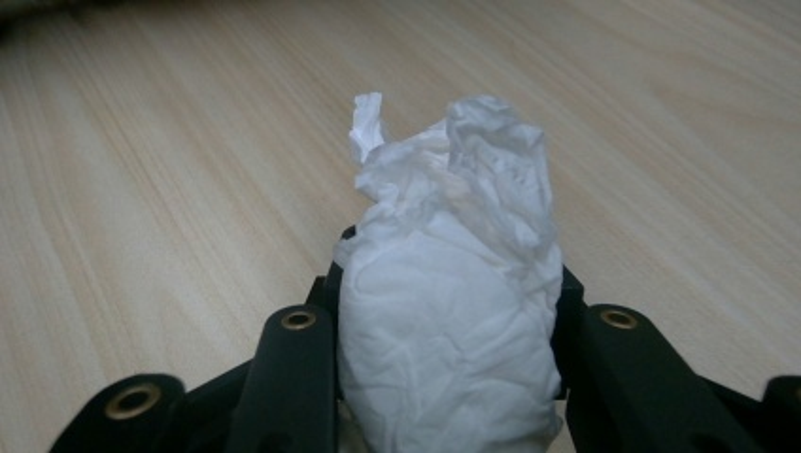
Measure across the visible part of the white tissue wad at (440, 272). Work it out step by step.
Real size ≈ 4.2 cm
Opposite edges: (344, 272), (560, 272)
Apparent size = 560 - 344 = 216 px
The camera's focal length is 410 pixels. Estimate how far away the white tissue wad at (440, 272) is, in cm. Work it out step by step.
Distance from the camera = focal length × real size / apparent size = 410 × 4.2 / 216 = 8.0 cm
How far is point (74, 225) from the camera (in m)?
0.135
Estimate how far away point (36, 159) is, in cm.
14.7
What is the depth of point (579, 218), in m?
0.128
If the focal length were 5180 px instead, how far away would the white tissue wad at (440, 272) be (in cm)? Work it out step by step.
Distance from the camera = focal length × real size / apparent size = 5180 × 4.2 / 216 = 100.7 cm
